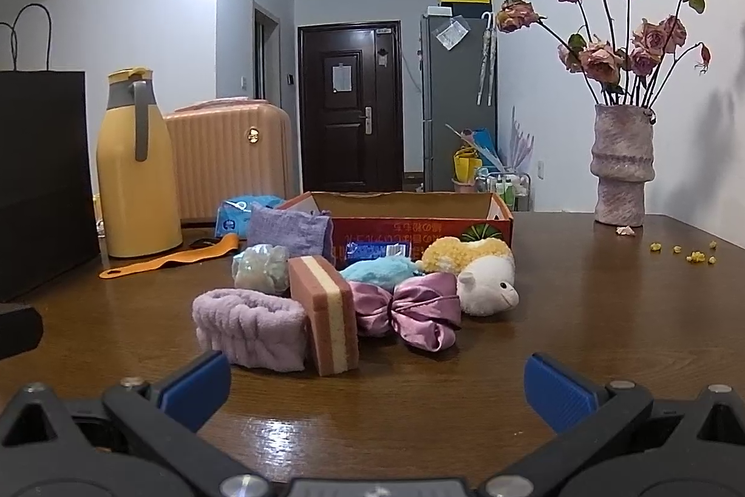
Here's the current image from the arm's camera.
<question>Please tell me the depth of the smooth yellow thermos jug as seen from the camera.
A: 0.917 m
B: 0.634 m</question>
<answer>B</answer>
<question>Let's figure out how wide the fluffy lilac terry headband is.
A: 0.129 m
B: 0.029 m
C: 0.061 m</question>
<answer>C</answer>
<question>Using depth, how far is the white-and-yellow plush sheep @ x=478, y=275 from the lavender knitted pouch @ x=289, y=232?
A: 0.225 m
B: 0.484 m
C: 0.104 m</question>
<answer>A</answer>
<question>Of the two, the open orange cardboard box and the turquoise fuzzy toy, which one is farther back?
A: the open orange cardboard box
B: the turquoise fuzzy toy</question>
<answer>A</answer>
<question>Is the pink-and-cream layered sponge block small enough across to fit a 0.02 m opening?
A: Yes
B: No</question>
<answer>B</answer>
